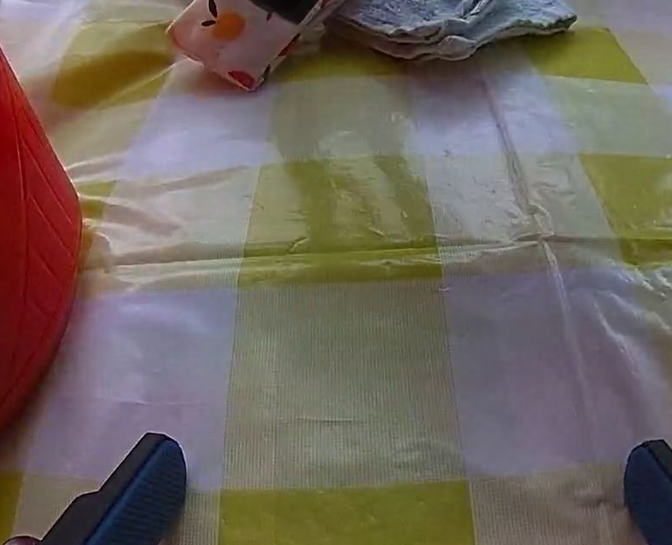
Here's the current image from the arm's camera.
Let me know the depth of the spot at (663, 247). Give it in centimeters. Around 14.2 cm.
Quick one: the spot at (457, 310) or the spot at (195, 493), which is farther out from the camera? That would be the spot at (457, 310).
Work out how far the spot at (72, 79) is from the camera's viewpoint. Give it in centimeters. Close to 21.4 cm.
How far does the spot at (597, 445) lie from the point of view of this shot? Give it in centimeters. That's 10.8 cm.
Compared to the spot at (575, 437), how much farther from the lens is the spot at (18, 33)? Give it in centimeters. By about 10.2 cm.
